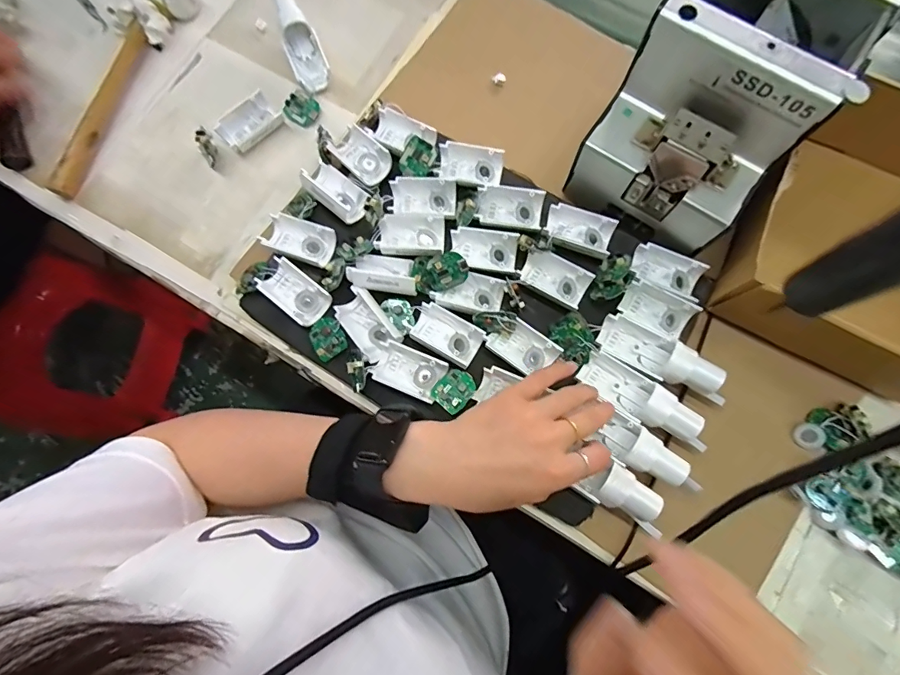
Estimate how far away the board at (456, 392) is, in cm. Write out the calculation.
Endpoints: (469, 374), (440, 407)
Real span ≈ 3.6 cm
Span in pixels = sqrt((469 - 440)^2 + (407 - 374)^2) = 44 px
Focal length ≈ 440 px
Distance = focal length * real span / span in pixels = 440 * 3.6 / 44 = 36.0 cm
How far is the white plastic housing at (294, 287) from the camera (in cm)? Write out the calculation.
Endpoints: (274, 258), (330, 305)
Real span ≈ 6.3 cm
Span in pixels = sqrt((330 - 274)^2 + (305 - 258)^2) = 73 px
Distance = focal length * real span / span in pixels = 440 * 6.3 / 73 = 38.0 cm
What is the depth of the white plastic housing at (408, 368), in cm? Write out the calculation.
Endpoints: (379, 343), (447, 372)
Real span ≈ 5.9 cm
Span in pixels = sqrt((447 - 379)^2 + (372 - 343)^2) = 74 px
Distance = focal length * real span / span in pixels = 440 * 5.9 / 74 = 35.1 cm
